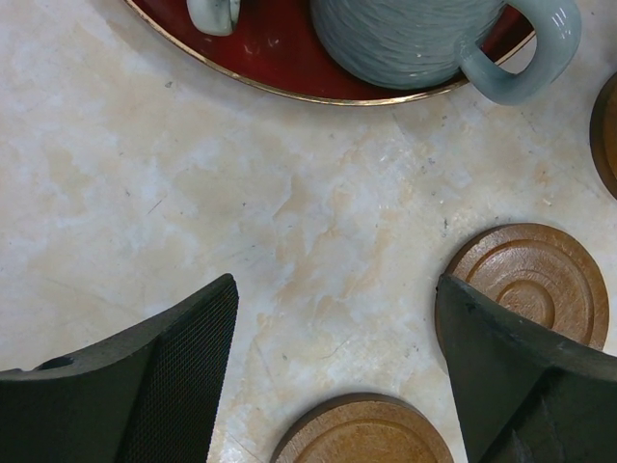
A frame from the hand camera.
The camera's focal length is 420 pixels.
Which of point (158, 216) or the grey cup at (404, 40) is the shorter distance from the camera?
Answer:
grey cup at (404, 40)
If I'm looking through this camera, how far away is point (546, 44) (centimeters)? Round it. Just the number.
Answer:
16
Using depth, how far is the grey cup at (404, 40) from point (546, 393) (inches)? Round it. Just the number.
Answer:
6
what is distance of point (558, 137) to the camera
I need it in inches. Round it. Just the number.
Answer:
10
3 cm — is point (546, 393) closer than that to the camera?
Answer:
nope
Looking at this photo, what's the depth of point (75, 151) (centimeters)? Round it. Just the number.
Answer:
23
